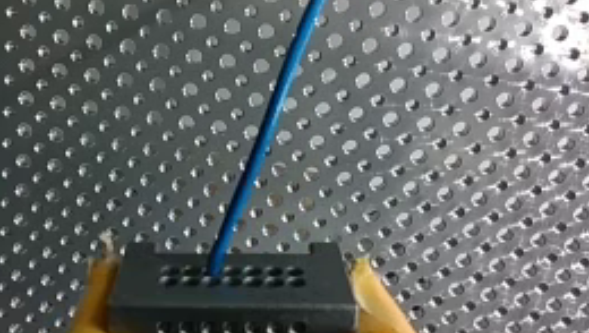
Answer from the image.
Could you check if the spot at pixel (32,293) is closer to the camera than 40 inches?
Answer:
Yep.
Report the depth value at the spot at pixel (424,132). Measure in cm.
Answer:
Roughly 41.2 centimetres.
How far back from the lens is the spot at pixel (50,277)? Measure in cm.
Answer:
Roughly 43.9 centimetres.
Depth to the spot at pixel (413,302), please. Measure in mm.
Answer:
Roughly 442 millimetres.
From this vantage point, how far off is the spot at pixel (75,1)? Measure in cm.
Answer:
Roughly 39.0 centimetres.
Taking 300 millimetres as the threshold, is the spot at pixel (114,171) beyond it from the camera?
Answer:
Yep.
